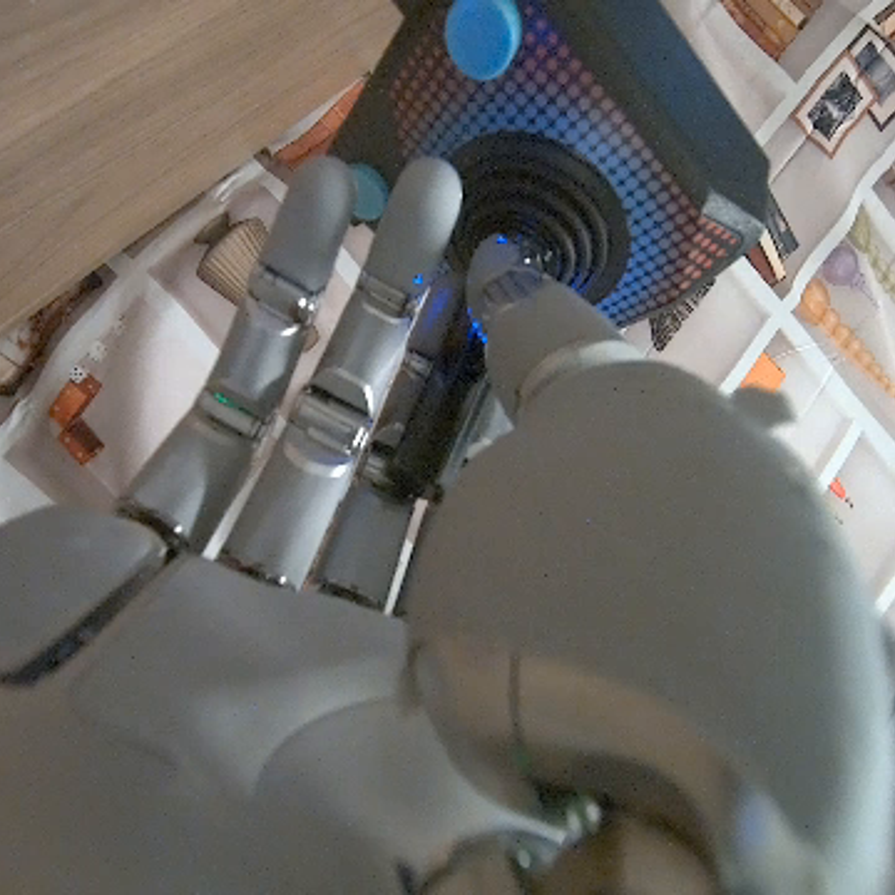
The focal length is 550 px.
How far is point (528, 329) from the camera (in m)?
0.099
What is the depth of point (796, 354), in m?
0.656
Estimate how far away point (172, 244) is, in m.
0.494
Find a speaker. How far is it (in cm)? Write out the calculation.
Pixel: (602, 150)
Edges: (392, 43), (749, 241)
Size in pixels = √((749 - 392)² + (241 - 43)²) = 408 px
True size ≈ 8.9 cm
Depth = focal length × true size / size in pixels = 550 × 8.9 / 408 = 12.0 cm
